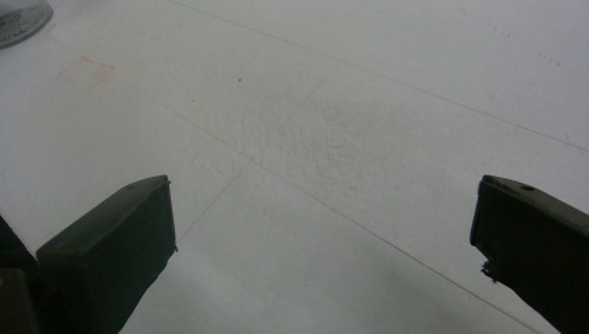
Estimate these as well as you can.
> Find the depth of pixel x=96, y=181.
Pixel x=96, y=181 lies at roughly 0.181 metres from the camera.
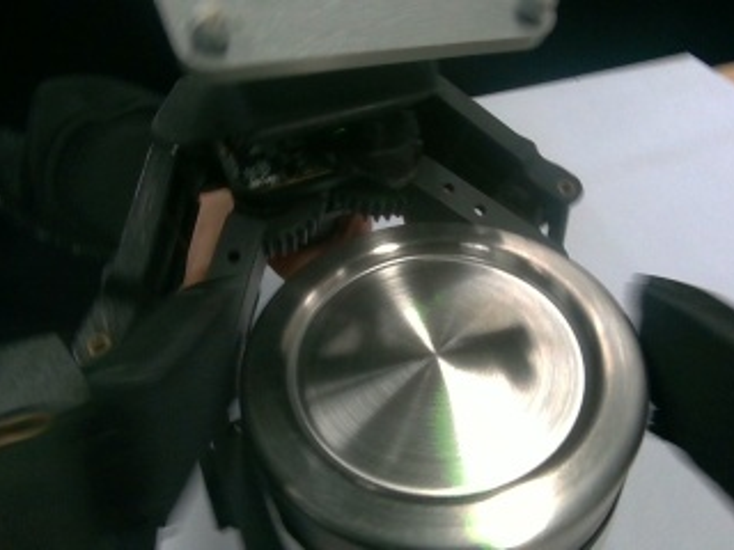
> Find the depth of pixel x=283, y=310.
Pixel x=283, y=310 lies at roughly 0.084 metres from the camera.
